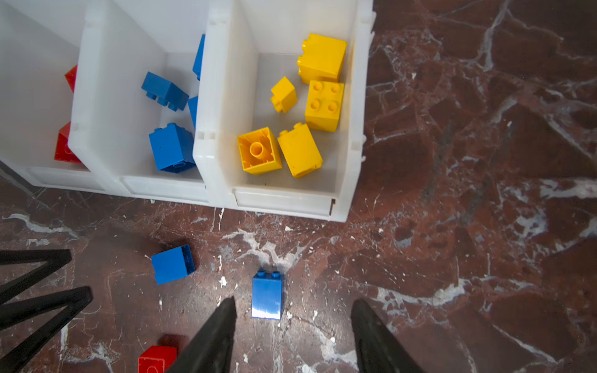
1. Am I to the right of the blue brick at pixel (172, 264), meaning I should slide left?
yes
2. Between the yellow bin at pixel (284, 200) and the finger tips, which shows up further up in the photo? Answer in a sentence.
In the photo, the yellow bin at pixel (284, 200) appears further up.
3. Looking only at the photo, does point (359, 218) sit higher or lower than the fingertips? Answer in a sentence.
In the photo, point (359, 218) appears higher than the fingertips.
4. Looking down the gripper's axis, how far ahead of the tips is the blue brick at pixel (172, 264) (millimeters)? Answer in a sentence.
The axial distance from the jaws to the blue brick at pixel (172, 264) is 110 millimeters.
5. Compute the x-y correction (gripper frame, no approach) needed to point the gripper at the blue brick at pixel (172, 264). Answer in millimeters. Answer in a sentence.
The alignment correction needed for the blue brick at pixel (172, 264) in the end effector's frame is 135 millimeters left and 90 millimeters down.
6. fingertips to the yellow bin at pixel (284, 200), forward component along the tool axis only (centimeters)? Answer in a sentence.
The remaining forward travel before the fingers are even with the yellow bin at pixel (284, 200) is 10.6 centimeters.
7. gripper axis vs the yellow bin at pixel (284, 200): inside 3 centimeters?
yes
